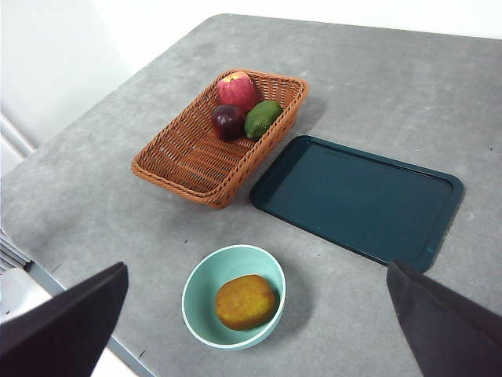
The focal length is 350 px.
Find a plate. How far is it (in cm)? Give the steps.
Location: (358, 200)
Edge pixels: (275, 159), (446, 232)
Span in pixels = sqrt((446 - 275)**2 + (232 - 159)**2) = 186 px
Real span ~ 26.7 cm
Distance from the camera = focal length * real span / span in pixels = 350 * 26.7 / 186 = 50.2 cm
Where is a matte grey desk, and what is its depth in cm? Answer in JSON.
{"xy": [438, 86], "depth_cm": 61.0}
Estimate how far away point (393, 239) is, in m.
0.445
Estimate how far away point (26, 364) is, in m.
0.077
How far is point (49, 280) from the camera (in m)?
0.536
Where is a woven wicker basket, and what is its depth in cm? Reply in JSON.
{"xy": [216, 141], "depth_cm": 63.4}
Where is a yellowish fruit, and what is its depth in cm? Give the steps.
Location: (245, 302)
Edge pixels: (217, 313), (273, 292)
Span in pixels = sqrt((273 - 217)**2 + (313 - 292)**2) = 60 px
Real span ~ 6.8 cm
Distance from the camera = focal length * real span / span in pixels = 350 * 6.8 / 60 = 39.7 cm
